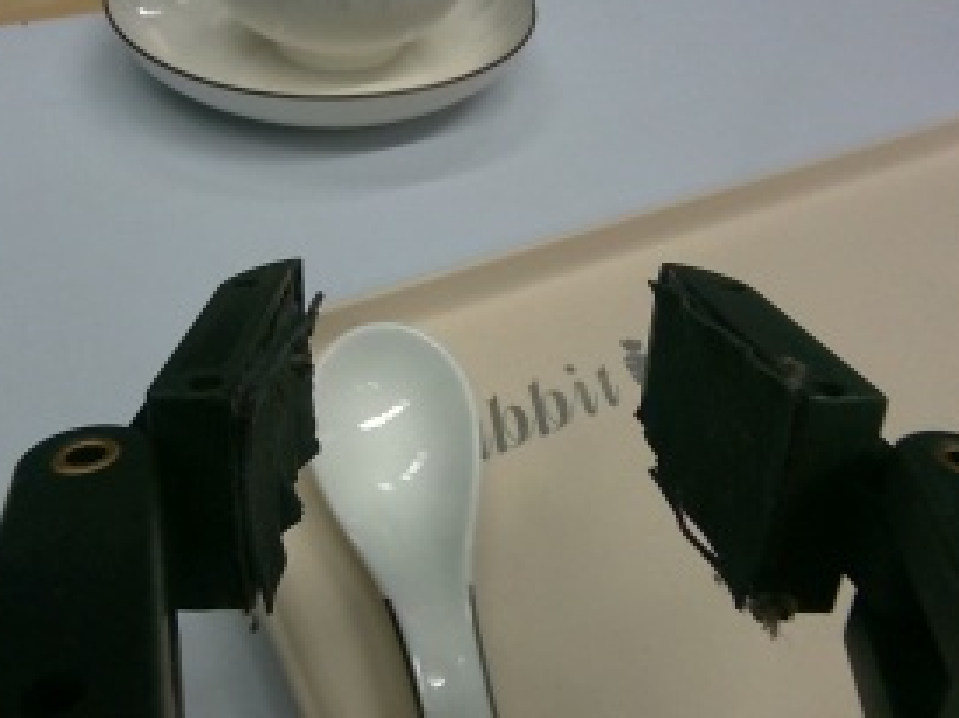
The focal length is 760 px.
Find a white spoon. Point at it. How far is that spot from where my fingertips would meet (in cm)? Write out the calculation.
Where the fingertips would meet: pixel (474, 348), depth: about 11.4 cm
White spoon: pixel (411, 485), depth: about 18.7 cm
Ahead = object depth - fingertip depth = 18.7 - 11.4 = 7.3 cm
Right of the fingertips: about -0.9 cm
Down from the fingertips: about 3.8 cm
Straight-line distance = sqrt(ahead^2 + right^2 + down^2) = sqrt(7.3^2 + (-0.9)^2 + 3.8^2) = 8.3 cm
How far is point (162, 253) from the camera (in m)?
0.249
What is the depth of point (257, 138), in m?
0.299
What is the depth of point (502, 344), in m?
0.226
